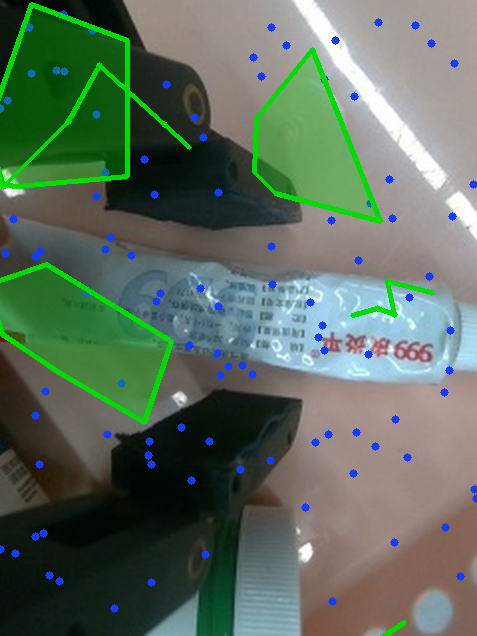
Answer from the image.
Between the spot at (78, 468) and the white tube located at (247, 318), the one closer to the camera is the white tube located at (247, 318).
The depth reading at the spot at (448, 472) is 10.9cm.
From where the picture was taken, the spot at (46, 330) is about 9.8cm away.
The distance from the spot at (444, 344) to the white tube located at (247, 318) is 4.0cm.
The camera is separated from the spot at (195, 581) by 7.6cm.
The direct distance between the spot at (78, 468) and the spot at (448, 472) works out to 9.5cm.
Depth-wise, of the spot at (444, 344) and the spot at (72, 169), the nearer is the spot at (444, 344).
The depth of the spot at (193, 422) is 8.7cm.
